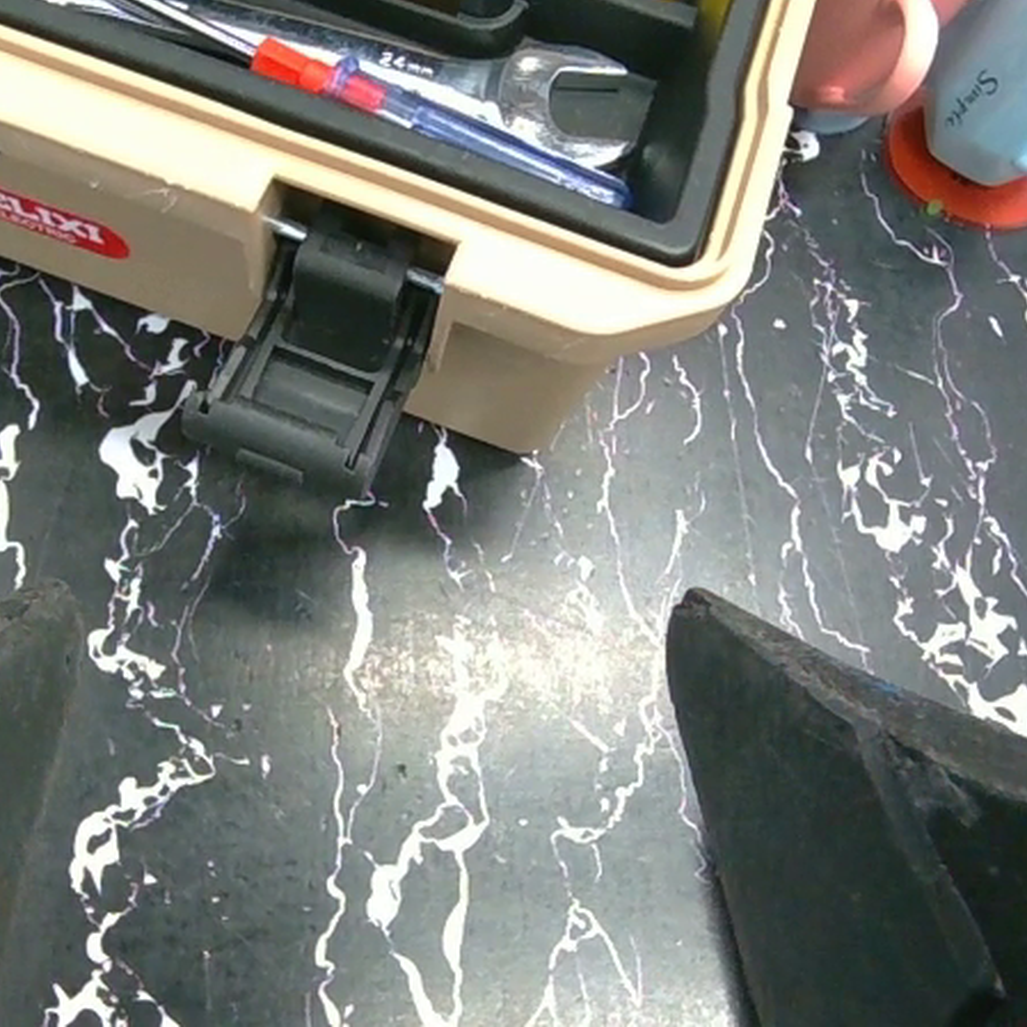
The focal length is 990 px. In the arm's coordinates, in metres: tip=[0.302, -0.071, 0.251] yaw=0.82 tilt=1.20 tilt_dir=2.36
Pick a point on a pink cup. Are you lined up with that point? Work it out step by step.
Pink cup: pixel (879, 19)
Where the gripper would land, going straight down: (331, 735)
Gap right in the image ~ 0.213 m
Gap up in the image ~ 0.273 m
Image right, in the arm's axes = (cos(yaw), sin(yaw)) = (cos(0.82), sin(0.82)) = (0.682, 0.731)
Image up, in the arm's axes = (-sin(yaw), cos(yaw)) = (-0.731, 0.682)
Move = gap right * image right + gap up * image up = 0.213 * (0.682, 0.731) + 0.273 * (-0.731, 0.682) = (-0.054, 0.342) m
Target = tip + move = (0.302, -0.071) + (-0.054, 0.342) = (0.248, 0.271) m
Distance to move = sqrt((-0.054)**2 + 0.342**2) = 0.346 m
Lined up (within 0.02 m)? 0.346 >= 0.02, so no
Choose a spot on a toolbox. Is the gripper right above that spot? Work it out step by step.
Toolbox: pixel (422, 284)
Where the gripper would land, going straight down: (331, 735)
Gap right in the image ~ 0.018 m
Gap up in the image ~ 0.103 m
Image right, in the arm's axes = (cos(yaw), sin(yaw)) = (cos(0.82), sin(0.82)) = (0.682, 0.731)
Image up, in the arm's axes = (-sin(yaw), cos(yaw)) = (-0.731, 0.682)
Move = gap right * image right + gap up * image up = 0.018 * (0.682, 0.731) + 0.103 * (-0.731, 0.682) = (-0.063, 0.083) m
Target = tip + move = (0.302, -0.071) + (-0.063, 0.083) = (0.239, 0.012) m
Distance to move = sqrt((-0.063)**2 + 0.083**2) = 0.104 m
Lined up (within 0.02 m)? 0.104 >= 0.02, so no
